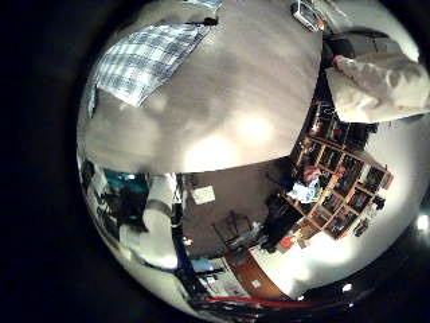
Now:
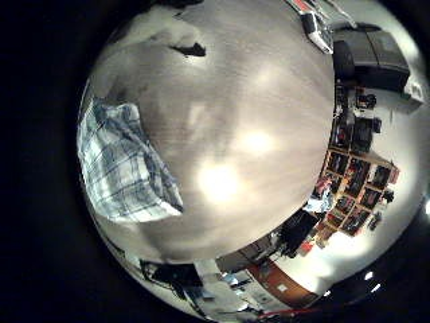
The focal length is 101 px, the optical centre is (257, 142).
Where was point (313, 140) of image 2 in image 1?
[290, 81]
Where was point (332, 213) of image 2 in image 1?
[318, 211]
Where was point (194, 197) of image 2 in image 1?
[184, 66]
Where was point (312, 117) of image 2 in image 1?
[288, 62]
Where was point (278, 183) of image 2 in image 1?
[250, 94]
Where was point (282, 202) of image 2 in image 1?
[254, 124]
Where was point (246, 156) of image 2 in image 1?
[226, 55]
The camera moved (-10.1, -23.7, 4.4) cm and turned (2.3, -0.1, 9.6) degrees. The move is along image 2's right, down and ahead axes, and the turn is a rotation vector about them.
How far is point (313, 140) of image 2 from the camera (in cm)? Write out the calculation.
Match in image 1: (290, 81)
Lens distortion: too large to triangulate
Depth: about 31.7 cm
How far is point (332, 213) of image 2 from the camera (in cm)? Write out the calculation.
Match in image 1: (318, 211)
Lens distortion: too large to triangulate
Depth: about 150.1 cm
